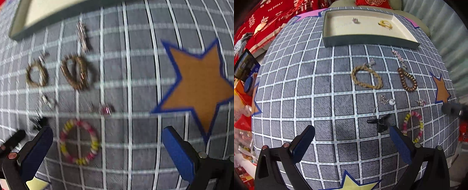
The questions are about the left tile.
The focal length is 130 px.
Q: What depth does the camera see the orange star at [199, 84] at? I need it in m. Answer in JSON.
A: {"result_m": 0.157}
Q: Point [51, 56]: more than 0.45 meters from the lens or not? Answer in JSON.
A: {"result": false}
Q: How far off is the orange star at [199, 84] from point [192, 106]? I need it in m. Answer in JSON.
A: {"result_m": 0.034}
Q: Estimate how far from the lens point [188, 48] is. I need it in m. Answer in JSON.
A: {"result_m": 0.163}
Q: Quick one: depth of point [8, 141]? I need it in m. Answer in JSON.
A: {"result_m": 0.149}
